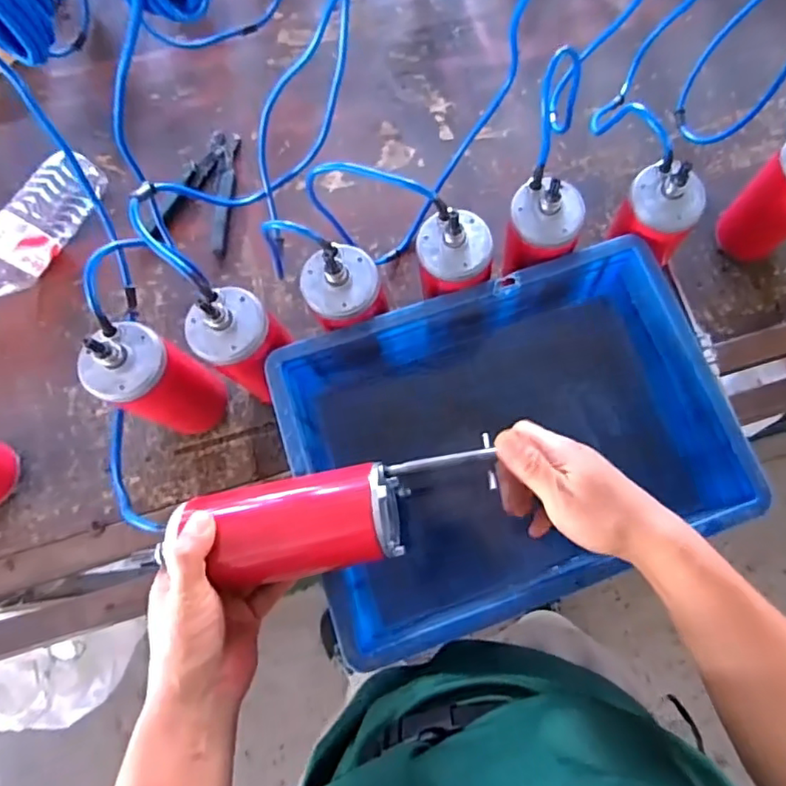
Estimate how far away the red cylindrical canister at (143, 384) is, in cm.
58.8
